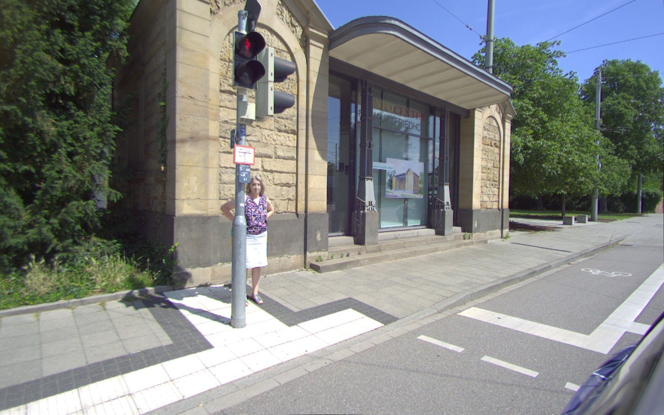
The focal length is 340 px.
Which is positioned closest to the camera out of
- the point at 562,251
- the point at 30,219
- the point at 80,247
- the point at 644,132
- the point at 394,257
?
the point at 30,219

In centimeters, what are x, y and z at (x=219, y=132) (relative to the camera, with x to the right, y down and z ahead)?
(-170, -107, 540)

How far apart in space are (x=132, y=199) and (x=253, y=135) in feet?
7.57

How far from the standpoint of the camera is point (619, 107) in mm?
28843

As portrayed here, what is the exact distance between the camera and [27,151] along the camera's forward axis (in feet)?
15.5

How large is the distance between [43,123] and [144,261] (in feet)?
7.67

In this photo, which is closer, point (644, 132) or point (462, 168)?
point (462, 168)

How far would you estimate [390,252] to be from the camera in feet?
25.1

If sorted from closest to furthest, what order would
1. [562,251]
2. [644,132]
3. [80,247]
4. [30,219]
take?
[30,219] < [80,247] < [562,251] < [644,132]

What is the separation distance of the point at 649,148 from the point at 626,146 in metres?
1.56

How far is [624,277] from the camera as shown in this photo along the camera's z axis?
6.96 meters

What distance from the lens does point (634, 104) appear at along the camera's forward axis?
28793mm

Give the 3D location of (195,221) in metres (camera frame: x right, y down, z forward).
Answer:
(-1.95, 0.25, 5.05)

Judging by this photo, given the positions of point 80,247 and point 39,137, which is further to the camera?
point 80,247

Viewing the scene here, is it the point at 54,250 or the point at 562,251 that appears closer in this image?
the point at 54,250

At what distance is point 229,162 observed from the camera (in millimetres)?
5518

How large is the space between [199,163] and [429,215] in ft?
24.3

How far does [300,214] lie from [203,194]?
1.84 metres

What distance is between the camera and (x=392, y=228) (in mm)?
9059

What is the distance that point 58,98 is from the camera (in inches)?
227

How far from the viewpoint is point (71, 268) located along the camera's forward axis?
4821 mm

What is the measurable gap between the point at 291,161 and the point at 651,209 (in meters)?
45.0

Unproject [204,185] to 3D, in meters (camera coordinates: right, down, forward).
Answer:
(-1.85, -0.25, 5.13)
